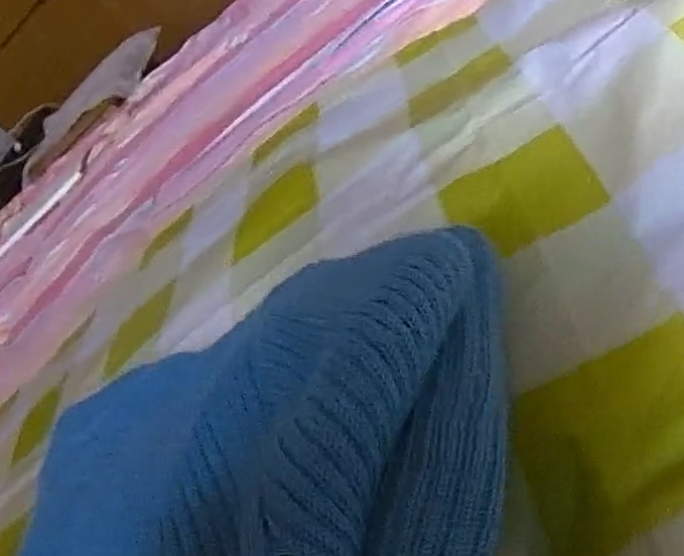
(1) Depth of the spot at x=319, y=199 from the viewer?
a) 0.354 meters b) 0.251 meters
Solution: a
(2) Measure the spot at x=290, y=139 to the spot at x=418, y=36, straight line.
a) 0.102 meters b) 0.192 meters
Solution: a
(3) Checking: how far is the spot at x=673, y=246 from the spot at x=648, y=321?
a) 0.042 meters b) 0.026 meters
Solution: b
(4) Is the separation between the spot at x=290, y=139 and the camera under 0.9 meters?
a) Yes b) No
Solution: a
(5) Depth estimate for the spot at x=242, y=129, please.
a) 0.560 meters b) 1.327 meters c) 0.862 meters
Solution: a
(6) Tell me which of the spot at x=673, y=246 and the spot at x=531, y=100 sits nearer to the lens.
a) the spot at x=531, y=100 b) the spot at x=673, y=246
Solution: b
